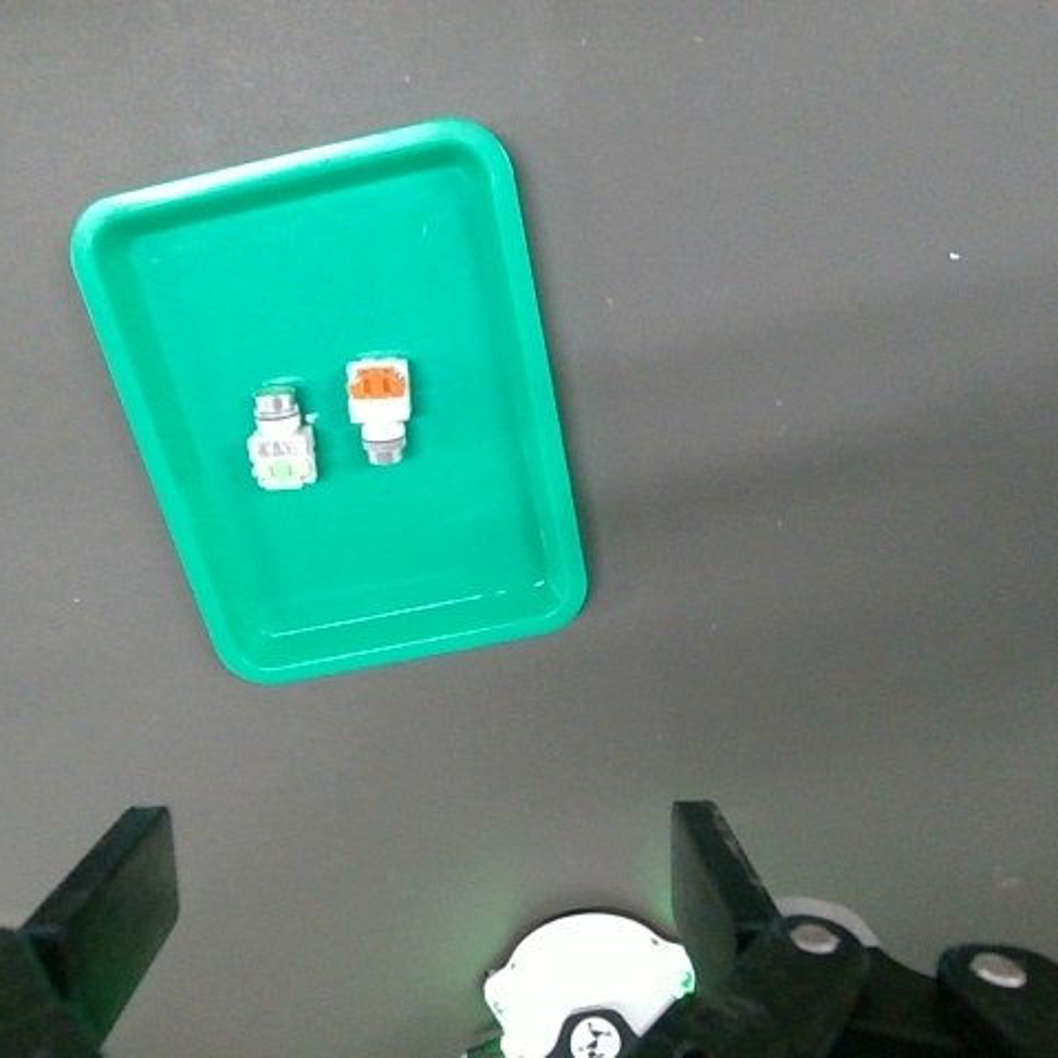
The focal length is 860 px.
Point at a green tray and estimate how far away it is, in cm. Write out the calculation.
Location: (281, 270)
Opposite edges: (279, 159), (394, 659)
Apparent span = √((394 - 279)² + (659 - 159)²) = 513 px
Physical span ≈ 32.8 cm
Distance from the camera = focal length × physical span / apparent span = 860 × 32.8 / 513 = 55.0 cm
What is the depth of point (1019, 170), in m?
0.51
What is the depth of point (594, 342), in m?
0.55
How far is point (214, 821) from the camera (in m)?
0.69
